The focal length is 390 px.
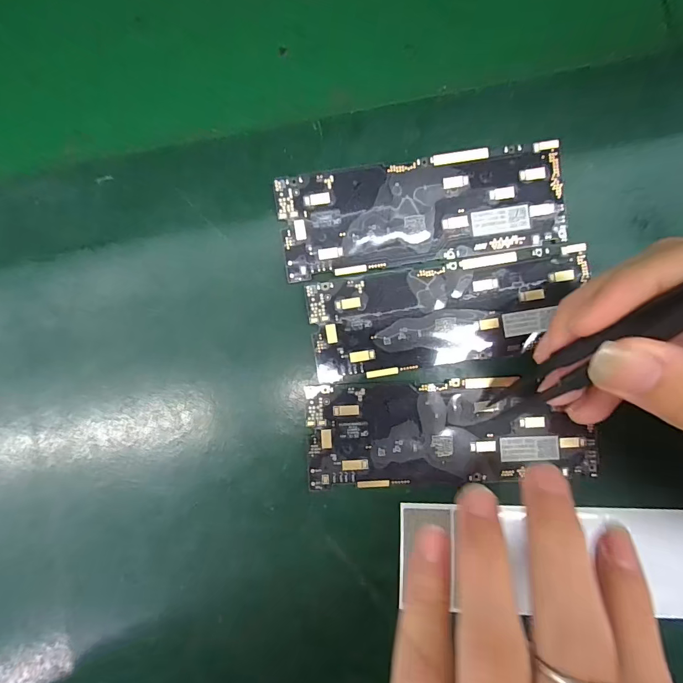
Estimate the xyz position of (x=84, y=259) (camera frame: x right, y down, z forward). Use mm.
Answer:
(-115, -37, 173)

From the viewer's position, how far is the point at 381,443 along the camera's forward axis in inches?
6.63

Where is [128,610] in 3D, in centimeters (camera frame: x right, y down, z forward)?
(-9.5, 12.0, 17.1)

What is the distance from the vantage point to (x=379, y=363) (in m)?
0.170

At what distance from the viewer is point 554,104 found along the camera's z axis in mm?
173

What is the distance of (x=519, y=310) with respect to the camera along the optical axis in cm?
17.0

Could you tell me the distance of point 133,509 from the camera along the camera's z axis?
17.3 cm

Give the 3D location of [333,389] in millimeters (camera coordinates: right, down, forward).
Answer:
(-3, 21, 170)

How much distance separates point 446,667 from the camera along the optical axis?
0.109m

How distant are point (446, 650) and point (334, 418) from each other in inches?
3.40

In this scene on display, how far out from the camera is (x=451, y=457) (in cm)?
16.8

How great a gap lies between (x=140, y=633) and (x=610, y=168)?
295 millimetres

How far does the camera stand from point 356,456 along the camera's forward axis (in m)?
0.168

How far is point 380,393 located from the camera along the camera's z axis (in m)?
0.170

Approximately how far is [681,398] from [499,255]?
86 millimetres

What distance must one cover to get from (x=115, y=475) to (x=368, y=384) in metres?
0.121

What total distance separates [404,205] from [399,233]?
0.012m

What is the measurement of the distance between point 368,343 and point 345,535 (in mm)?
84
